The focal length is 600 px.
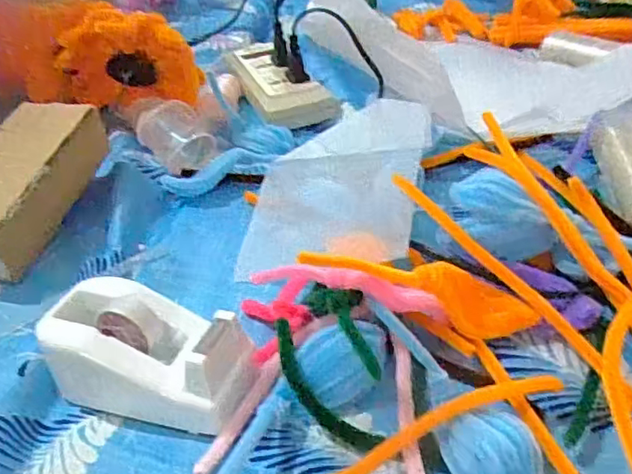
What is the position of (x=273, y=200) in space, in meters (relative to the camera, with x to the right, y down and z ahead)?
(-0.031, -0.026, 0.437)

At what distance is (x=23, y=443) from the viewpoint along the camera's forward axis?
286 millimetres

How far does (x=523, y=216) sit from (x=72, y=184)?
0.304m

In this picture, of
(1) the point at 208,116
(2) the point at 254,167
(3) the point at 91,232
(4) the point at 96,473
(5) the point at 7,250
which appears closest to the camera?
(4) the point at 96,473

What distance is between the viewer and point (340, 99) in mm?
560

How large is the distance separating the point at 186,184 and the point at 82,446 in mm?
227

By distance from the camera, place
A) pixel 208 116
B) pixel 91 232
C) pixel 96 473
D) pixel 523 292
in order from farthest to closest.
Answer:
pixel 208 116 → pixel 91 232 → pixel 523 292 → pixel 96 473

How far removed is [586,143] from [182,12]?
59.9cm

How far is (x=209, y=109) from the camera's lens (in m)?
0.524

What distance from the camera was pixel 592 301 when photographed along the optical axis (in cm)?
31.9

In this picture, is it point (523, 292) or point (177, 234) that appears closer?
point (523, 292)

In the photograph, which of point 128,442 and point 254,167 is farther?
point 254,167

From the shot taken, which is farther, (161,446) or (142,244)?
(142,244)

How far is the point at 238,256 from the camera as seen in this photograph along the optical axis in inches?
15.63

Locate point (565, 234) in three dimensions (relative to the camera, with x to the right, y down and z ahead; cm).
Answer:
(13.8, -0.1, 32.9)

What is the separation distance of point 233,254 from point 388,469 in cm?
18.3

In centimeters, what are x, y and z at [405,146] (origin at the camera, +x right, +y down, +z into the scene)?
(6.6, -6.7, 44.1)

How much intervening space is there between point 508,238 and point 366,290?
0.094 metres

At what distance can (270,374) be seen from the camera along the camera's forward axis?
31.0 cm

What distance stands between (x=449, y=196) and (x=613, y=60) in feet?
1.028

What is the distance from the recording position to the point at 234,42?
0.693 meters

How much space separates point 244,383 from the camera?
298 mm

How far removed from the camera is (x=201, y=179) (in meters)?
0.468
